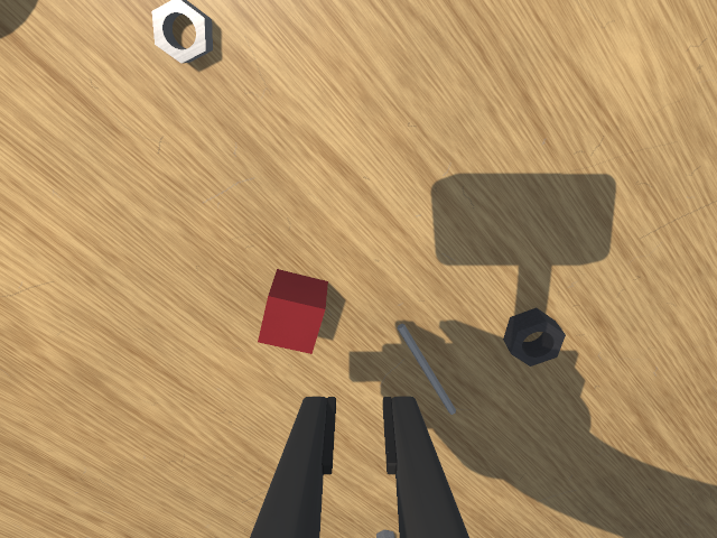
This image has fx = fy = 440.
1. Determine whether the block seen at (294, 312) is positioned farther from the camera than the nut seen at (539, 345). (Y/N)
N
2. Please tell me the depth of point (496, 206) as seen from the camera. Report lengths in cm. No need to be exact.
21 centimetres
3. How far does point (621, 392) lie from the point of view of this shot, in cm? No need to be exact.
27 centimetres
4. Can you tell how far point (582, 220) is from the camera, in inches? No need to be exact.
8 inches
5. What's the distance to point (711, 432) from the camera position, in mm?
282 millimetres
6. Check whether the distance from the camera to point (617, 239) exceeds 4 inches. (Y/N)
Y
